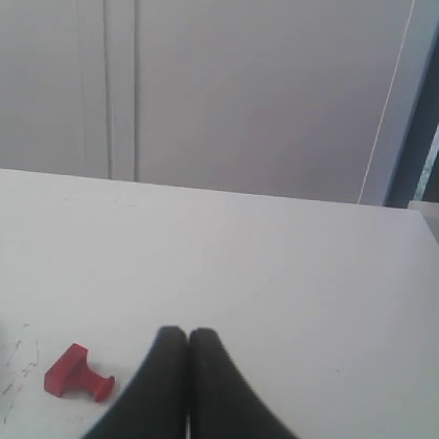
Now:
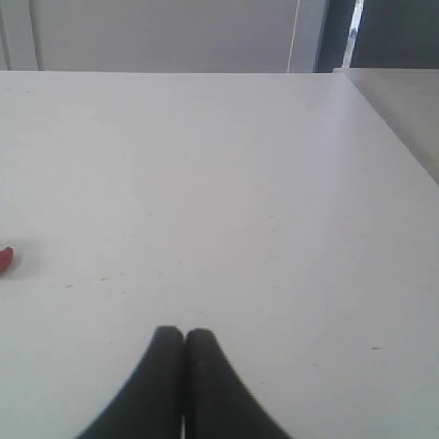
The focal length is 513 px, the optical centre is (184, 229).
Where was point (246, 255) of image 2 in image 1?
[312, 412]
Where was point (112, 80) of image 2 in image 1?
[204, 199]
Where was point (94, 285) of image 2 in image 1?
hidden
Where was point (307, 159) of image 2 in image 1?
[376, 308]
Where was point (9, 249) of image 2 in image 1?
[112, 378]
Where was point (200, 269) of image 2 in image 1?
hidden
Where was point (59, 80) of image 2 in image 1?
[159, 195]
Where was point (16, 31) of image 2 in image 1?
[122, 129]
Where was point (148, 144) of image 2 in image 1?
[232, 275]
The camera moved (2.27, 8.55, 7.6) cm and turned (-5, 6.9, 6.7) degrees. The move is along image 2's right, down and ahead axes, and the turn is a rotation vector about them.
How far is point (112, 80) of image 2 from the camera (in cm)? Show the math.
Match in image 1: (204, 199)
Lens distortion: small
With the camera's turn undone = (204, 199) rotated by (5, -6.9, -6.7) degrees = (136, 155)
Shift in y = 155 - 80 = 75 px
Pixels from centre = 155 - 229 = -74 px
Depth = (focal length * move down - pixels from centre * move ahead) / shift = (513 * 8.55 - (-74) * 7.6) / 75 = (4386.15 - (-562.4)) / 75 = 4948.55 / 75 = 66.0 cm
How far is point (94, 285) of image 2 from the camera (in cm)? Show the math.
Match in image 1: hidden, so can't triangulate
Depth by eye: about 35.6 cm
